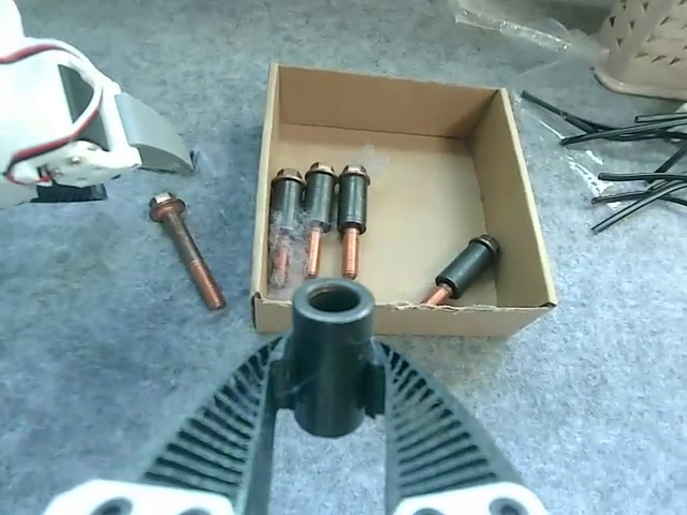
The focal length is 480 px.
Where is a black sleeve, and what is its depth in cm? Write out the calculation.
Location: (331, 348)
Endpoints: (329, 278), (329, 437)
Size in the image = 437 − 278 = 159 px
True size ≈ 3.9 cm
Distance from the camera = focal length × true size ÷ size in the image = 480 × 3.9 ÷ 159 = 11.8 cm
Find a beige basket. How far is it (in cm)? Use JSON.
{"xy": [646, 44], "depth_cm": 37.5}
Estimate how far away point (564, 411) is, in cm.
27.3
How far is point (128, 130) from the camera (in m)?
0.21
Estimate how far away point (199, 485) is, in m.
0.08
